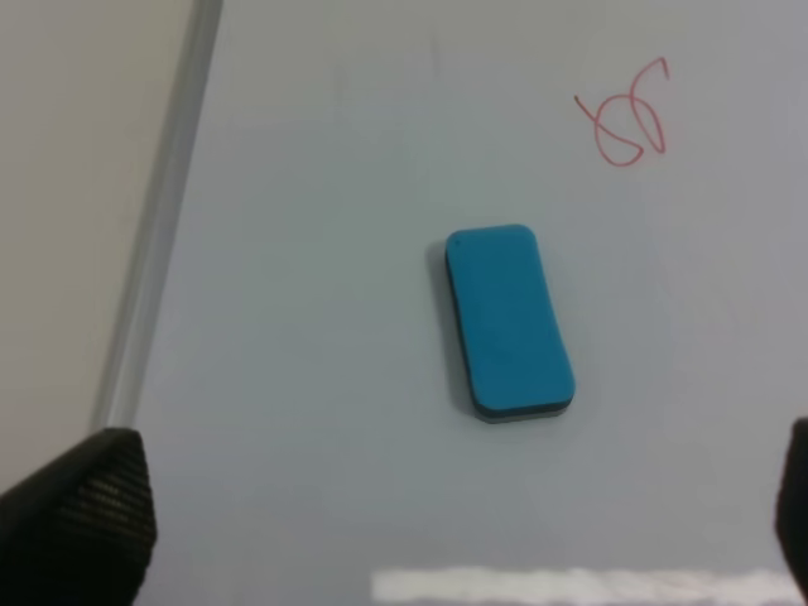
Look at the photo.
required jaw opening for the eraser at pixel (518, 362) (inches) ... 2
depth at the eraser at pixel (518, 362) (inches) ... 15
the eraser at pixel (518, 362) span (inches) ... 4
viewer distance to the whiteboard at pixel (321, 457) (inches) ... 14
